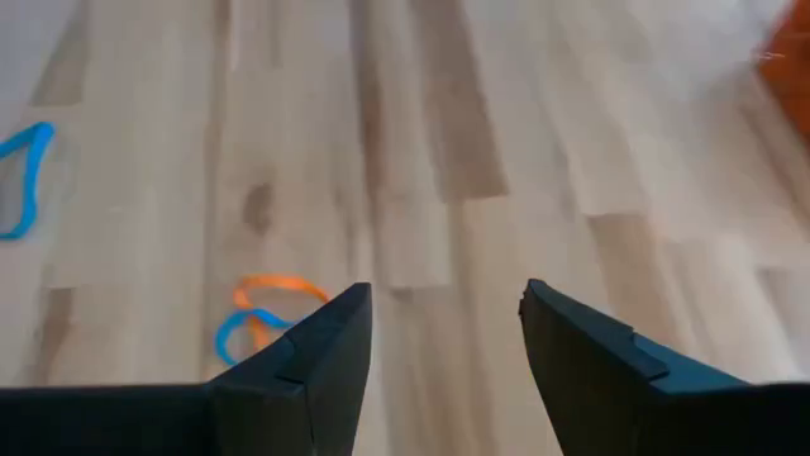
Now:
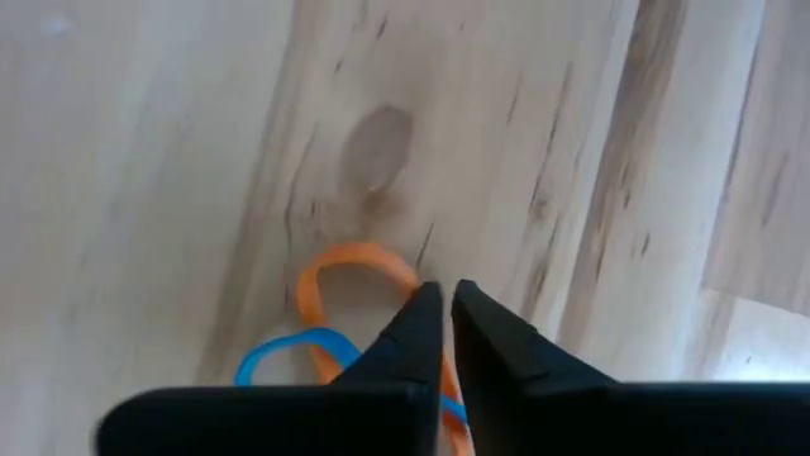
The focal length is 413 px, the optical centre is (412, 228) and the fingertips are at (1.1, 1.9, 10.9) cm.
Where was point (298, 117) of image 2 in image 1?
[217, 208]
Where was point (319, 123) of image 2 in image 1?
[227, 209]
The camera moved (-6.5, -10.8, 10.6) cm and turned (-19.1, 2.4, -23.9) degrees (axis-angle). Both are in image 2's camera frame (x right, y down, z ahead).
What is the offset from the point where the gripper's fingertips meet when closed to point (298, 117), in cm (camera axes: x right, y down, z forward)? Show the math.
In image 1: (217, 208)
Lens distortion: small
Without the rotation = (217, 208) rotated by (19.1, -2.4, 23.9) degrees = (232, -31)
Disparity in y = -31 − 117 = -148 px
Pixels from centre = -31 − 228 = -259 px
Depth = (focal length × move down − pixels from centre × move ahead) ÷ disparity = (413 × (-10.8) − (-259) × 10.6) ÷ (-148) = (-4460.4 − (-2745.4)) ÷ (-148) = -1715 ÷ (-148) = 11.6 cm
Right of the camera = (x − centre x) × depth ÷ focal length = (298 − 412) × 11.6 ÷ 413 = -3.2 cm
Down from the camera = (y − centre y) × depth ÷ focal length = (117 − 228) × 11.6 ÷ 413 = -3.1 cm
Offset = (right, down, depth) − fingertips = (-3.2, -3.1, 11.6) − (1.1, 1.9, 10.9) = (-4.3, -5.0, 0.7) cm
Is that point where the fingertips would close? no
